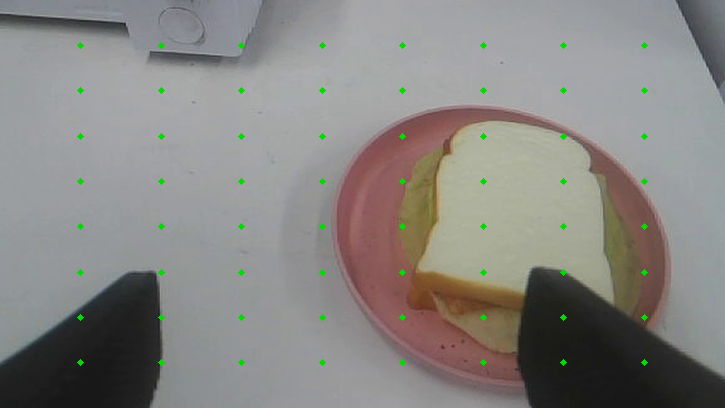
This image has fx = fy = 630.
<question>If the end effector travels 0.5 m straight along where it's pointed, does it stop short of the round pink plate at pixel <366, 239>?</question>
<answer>no</answer>
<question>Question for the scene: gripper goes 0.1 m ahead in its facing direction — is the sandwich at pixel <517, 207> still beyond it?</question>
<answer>yes</answer>
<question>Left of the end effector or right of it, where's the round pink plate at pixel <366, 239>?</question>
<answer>right</answer>
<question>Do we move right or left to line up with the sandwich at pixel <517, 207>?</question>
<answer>right</answer>
